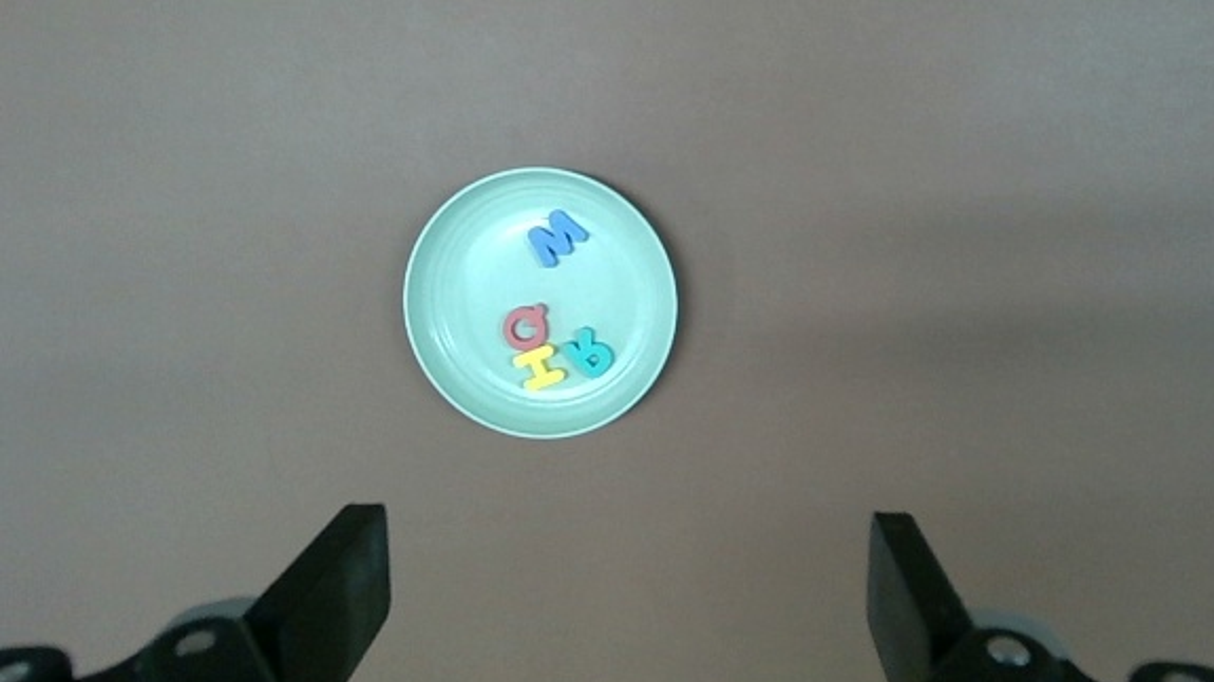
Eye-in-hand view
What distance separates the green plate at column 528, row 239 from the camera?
0.609 meters
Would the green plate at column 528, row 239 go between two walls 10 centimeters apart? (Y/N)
N
